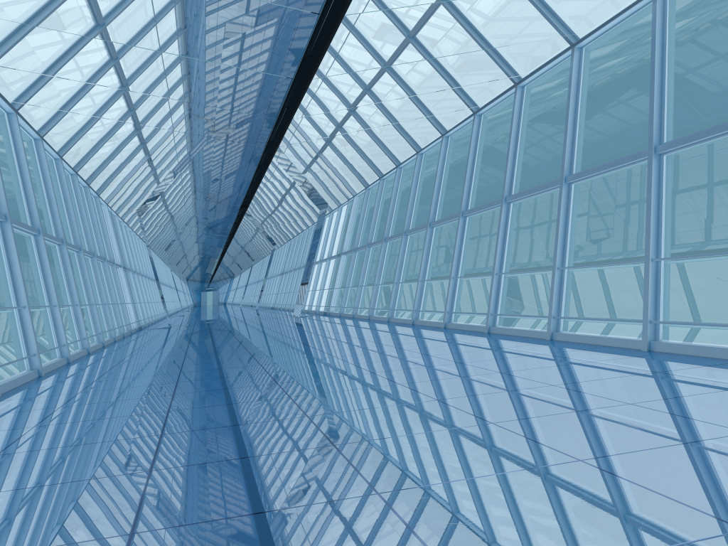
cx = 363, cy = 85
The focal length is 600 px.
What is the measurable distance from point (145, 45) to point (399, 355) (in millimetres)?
5154

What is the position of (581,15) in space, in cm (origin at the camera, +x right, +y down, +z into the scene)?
(308, -99, 851)

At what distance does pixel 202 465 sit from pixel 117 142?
1043cm

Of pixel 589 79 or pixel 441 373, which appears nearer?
pixel 441 373

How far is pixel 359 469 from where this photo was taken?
300 centimetres

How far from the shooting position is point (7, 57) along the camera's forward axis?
8597 millimetres

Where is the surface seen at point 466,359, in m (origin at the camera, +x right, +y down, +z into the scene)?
(1.18, 3.15, 6.93)

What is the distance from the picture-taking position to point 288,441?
144 inches

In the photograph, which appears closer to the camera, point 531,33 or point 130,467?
point 130,467

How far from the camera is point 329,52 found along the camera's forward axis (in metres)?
7.22

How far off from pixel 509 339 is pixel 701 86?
156ft

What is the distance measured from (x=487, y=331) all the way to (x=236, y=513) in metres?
8.42

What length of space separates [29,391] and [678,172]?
155 ft

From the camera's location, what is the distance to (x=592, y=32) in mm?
9579

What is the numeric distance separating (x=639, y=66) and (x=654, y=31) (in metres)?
44.4

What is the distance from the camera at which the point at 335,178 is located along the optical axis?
1815cm

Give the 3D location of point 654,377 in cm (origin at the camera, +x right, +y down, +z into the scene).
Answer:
(238, 239, 494)

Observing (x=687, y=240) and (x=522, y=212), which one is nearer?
(x=522, y=212)

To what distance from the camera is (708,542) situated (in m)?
1.94

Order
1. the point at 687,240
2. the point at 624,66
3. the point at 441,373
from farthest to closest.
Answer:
1. the point at 624,66
2. the point at 687,240
3. the point at 441,373

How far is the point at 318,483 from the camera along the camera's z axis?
2.83 meters

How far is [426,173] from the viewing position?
118ft

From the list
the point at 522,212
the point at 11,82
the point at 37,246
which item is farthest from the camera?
the point at 522,212
